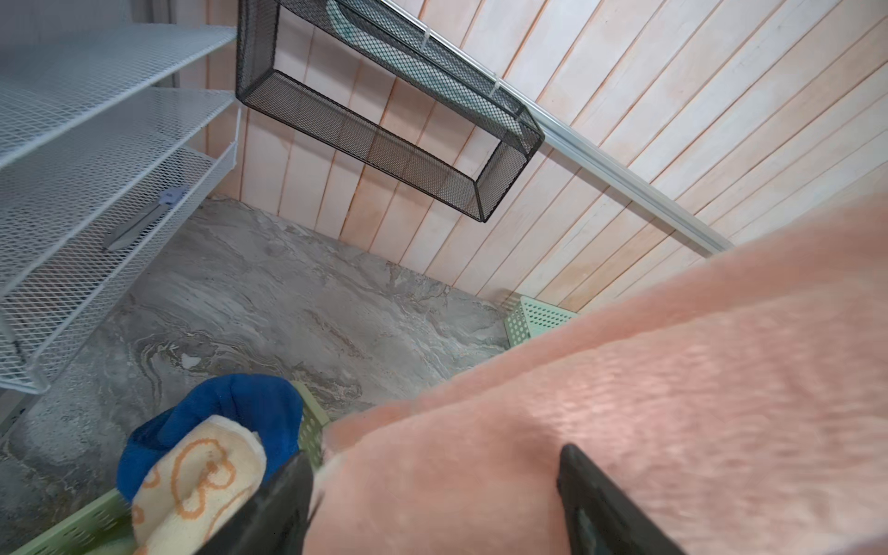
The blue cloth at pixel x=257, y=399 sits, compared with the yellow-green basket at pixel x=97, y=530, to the right in the photo.
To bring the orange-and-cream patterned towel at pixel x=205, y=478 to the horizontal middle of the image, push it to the right.
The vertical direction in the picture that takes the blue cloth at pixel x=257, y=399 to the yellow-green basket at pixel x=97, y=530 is down.
